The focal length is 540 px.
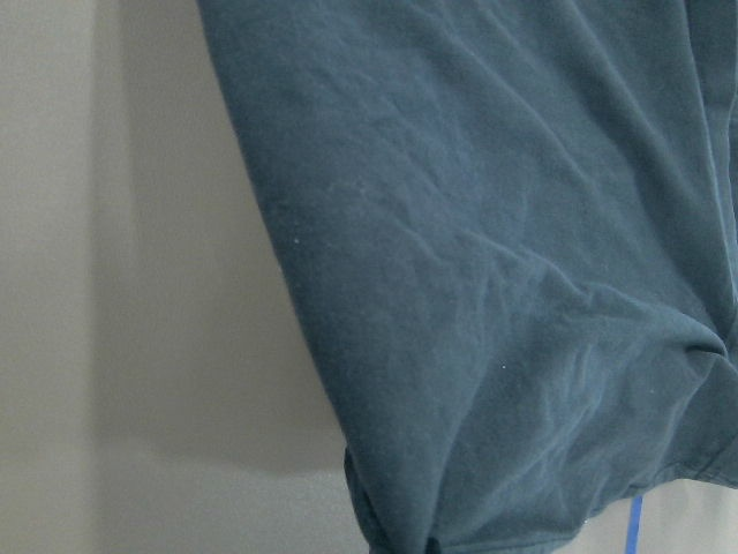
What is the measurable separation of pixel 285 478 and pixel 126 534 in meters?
0.06

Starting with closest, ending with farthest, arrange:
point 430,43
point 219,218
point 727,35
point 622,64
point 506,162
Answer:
point 219,218, point 430,43, point 506,162, point 622,64, point 727,35

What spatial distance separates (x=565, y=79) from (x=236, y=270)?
190 mm

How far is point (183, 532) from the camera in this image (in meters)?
0.19

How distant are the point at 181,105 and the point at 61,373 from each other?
9.6 cm

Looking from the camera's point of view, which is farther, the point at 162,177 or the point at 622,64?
the point at 622,64

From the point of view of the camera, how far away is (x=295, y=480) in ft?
0.68

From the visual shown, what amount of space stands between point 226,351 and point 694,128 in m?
0.30

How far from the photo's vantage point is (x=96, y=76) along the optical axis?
173 mm

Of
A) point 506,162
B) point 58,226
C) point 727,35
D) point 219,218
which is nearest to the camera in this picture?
point 58,226

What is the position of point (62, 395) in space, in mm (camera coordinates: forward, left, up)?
(169, 97, -36)

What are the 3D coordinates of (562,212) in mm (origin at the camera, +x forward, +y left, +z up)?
(260, -93, 33)

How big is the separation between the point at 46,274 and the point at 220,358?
2.42 inches

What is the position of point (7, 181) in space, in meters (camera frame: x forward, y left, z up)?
(0.161, 0.109, 0.030)

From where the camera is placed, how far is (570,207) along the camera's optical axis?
0.862ft

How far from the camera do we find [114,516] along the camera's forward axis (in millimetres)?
177

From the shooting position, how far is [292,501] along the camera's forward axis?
207mm

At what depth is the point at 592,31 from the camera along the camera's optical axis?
0.28 metres

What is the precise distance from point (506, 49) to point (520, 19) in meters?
0.02

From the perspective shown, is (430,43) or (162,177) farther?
(430,43)

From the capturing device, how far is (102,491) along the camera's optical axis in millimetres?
175

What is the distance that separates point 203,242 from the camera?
0.19 metres

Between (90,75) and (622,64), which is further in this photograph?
(622,64)
